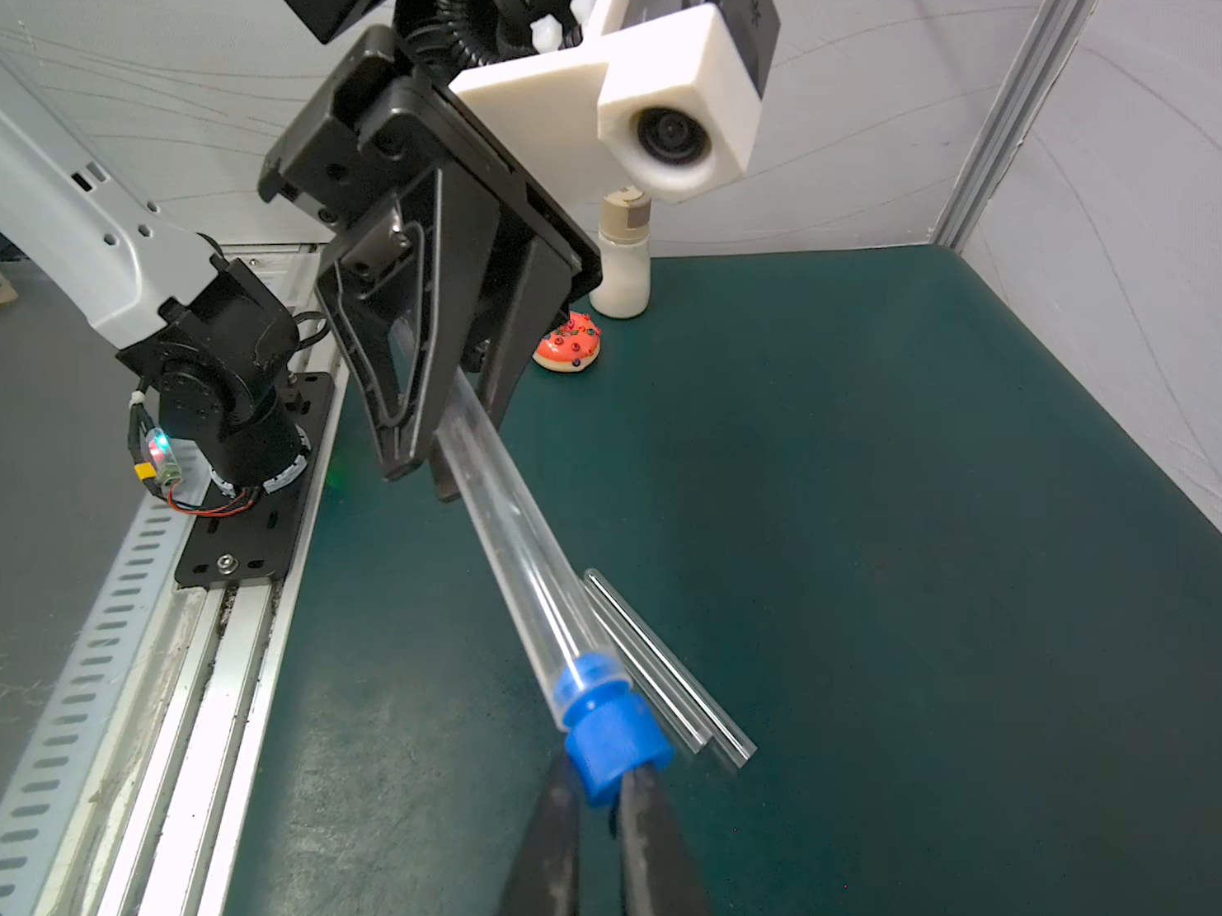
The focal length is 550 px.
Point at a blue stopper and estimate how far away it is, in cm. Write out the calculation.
Location: (606, 741)
Endpoints: (566, 747), (646, 701)
Span in the image = √((646 − 566)² + (747 − 701)²) = 92 px
Actual span ≈ 1.5 cm
Depth = focal length × actual span / span in the image = 550 × 1.5 / 92 = 9.0 cm
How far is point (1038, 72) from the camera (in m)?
0.565
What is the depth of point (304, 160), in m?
0.179
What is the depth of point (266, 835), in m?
0.298
